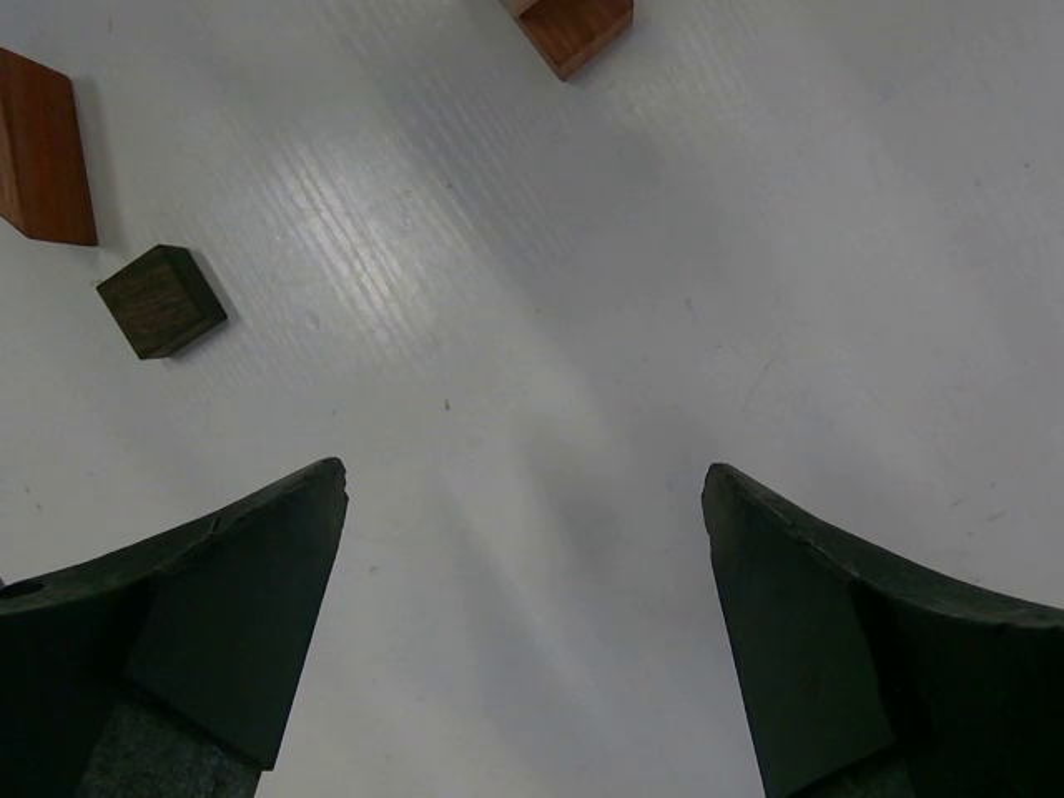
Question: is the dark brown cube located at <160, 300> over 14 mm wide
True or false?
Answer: True

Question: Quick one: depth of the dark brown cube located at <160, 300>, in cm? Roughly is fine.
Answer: Depth: 22 cm.

